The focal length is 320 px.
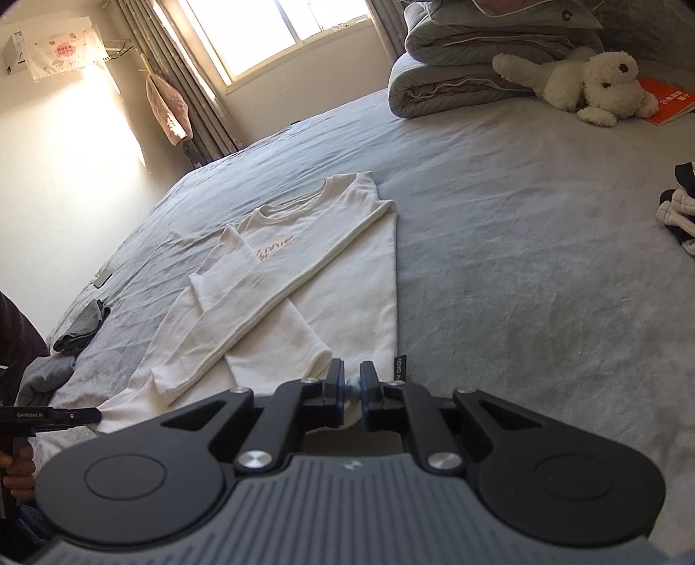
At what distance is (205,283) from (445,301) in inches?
14.40

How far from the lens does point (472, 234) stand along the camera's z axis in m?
0.303

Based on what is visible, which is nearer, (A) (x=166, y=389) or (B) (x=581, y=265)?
(B) (x=581, y=265)

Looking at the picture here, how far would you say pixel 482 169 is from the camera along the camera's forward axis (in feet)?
1.297

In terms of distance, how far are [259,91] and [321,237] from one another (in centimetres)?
254.5

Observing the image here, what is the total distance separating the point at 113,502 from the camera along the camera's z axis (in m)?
0.036

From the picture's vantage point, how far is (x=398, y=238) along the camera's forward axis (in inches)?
13.90

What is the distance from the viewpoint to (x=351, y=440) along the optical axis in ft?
0.617

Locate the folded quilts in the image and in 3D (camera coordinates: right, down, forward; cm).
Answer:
[478,65], at (30.1, -52.2, 57.9)

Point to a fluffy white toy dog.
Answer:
[595, 82]

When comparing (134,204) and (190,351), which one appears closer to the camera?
(190,351)

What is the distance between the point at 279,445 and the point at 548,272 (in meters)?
0.245

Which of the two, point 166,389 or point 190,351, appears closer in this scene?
point 166,389

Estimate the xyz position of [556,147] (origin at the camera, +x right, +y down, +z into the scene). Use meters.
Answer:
(0.291, -0.198, 0.356)

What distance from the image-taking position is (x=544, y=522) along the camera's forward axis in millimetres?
36

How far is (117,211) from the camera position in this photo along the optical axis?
182.5 centimetres

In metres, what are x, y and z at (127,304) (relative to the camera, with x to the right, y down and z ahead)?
(-0.501, 0.036, 0.603)

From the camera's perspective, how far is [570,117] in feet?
1.291

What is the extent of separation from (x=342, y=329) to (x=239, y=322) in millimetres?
133
